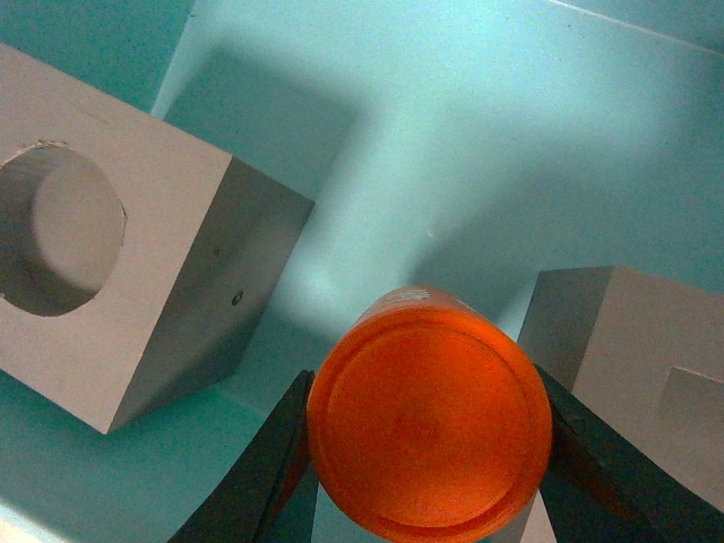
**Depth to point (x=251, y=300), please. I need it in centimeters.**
Approx. 18.8 cm.

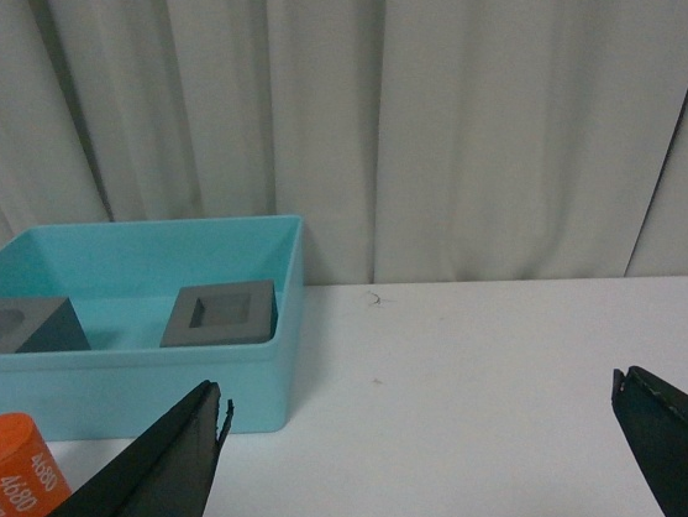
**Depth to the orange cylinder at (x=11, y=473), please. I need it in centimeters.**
Approx. 31.7 cm.

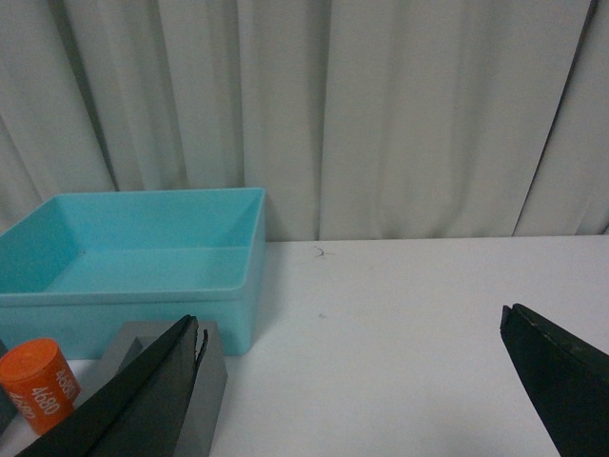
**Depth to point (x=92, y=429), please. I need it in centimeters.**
Approx. 6.3 cm.

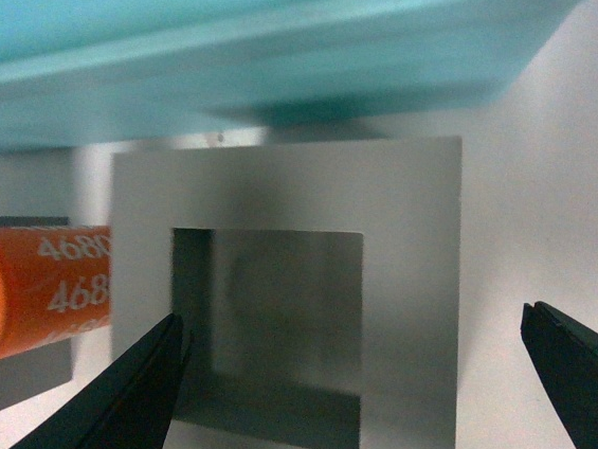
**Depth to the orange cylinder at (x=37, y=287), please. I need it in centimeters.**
Approx. 14.2 cm.

